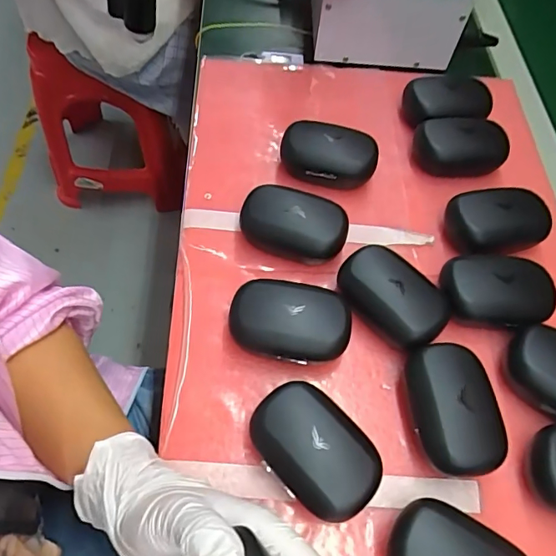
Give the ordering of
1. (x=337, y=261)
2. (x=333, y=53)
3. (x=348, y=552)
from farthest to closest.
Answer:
(x=333, y=53)
(x=337, y=261)
(x=348, y=552)

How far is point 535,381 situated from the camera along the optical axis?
0.323m

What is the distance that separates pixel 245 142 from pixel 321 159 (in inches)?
3.57

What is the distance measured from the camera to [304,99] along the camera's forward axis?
0.509 m

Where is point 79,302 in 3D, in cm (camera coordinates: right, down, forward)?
(-14.3, 1.8, 34.3)

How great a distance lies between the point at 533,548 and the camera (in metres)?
0.306

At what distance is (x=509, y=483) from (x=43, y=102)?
122.0 centimetres

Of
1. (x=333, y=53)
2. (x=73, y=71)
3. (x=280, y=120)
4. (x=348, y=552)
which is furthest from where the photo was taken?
(x=73, y=71)

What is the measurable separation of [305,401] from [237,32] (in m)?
0.496

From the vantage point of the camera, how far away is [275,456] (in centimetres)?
28.8

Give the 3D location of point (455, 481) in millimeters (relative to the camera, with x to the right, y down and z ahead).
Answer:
(119, 137, 320)

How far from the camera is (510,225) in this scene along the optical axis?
396 millimetres

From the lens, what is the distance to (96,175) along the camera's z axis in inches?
49.72

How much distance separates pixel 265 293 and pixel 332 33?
327mm

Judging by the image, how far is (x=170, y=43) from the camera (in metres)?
0.959

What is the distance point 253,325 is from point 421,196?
22.1 centimetres

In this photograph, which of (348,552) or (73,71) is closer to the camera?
(348,552)

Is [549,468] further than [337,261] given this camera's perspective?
No

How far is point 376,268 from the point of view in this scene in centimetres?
35.4

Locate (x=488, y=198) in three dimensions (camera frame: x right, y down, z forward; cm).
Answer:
(17.8, -6.7, 40.2)

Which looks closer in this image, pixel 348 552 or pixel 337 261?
pixel 348 552

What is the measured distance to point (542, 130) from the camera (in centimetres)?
56.4

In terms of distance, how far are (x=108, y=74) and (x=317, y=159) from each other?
0.740 metres
